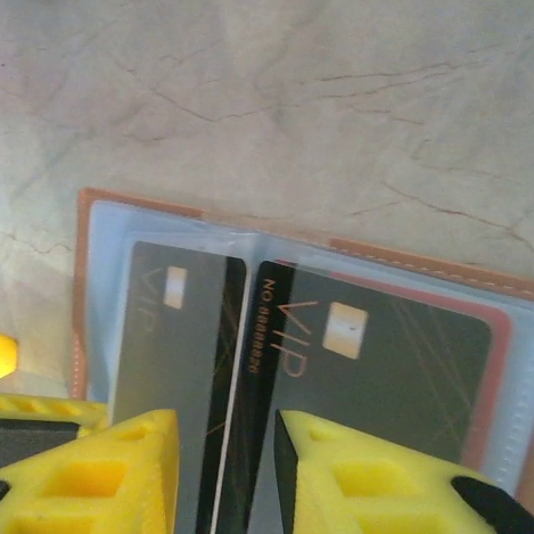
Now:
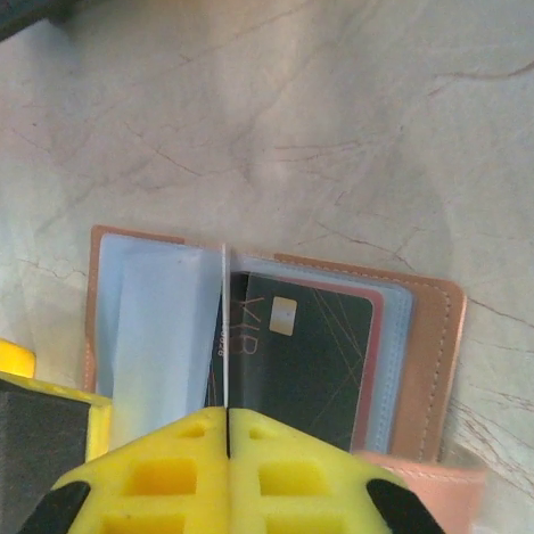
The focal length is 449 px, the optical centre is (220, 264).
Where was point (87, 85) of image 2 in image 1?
[63, 10]
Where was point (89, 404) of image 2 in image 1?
[77, 425]
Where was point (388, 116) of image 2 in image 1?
[504, 21]
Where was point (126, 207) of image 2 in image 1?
[117, 166]
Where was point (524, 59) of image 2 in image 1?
out of view
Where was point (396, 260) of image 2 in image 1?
[511, 238]
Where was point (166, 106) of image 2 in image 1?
[165, 30]
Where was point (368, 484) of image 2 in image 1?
on the gripper
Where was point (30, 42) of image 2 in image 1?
out of view
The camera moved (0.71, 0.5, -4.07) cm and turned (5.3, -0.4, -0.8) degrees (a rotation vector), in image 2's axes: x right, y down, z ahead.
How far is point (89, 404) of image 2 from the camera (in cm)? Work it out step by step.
In image 1: (77, 425)
Lens distortion: small
Without the rotation = (77, 425) rotated by (-5.3, 0.4, 0.8) degrees = (72, 471)
Shift in y = 471 - 404 = 67 px
Pixels from centre = 471 - 264 = 207 px
Depth = (focal length * move down - pixels from centre * move ahead) / shift = (449 * 0.5 - 207 * (-4.07)) / 67 = (224.5 - (-842.49)) / 67 = 1066.99 / 67 = 15.9 cm
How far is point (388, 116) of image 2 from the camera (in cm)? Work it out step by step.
In image 1: (504, 21)
Lens distortion: small
Without the rotation = (504, 21) rotated by (-5.3, 0.4, 0.8) degrees = (499, 75)
Shift in x = 499 - 388 = 111 px
Pixels from centre = 499 - 220 = 279 px
Depth = (focal length * move right - pixels from centre * move ahead) / shift = (449 * 0.71 - 279 * (-4.07)) / 111 = (318.79 - (-1135.53)) / 111 = 1454.32 / 111 = 13.1 cm
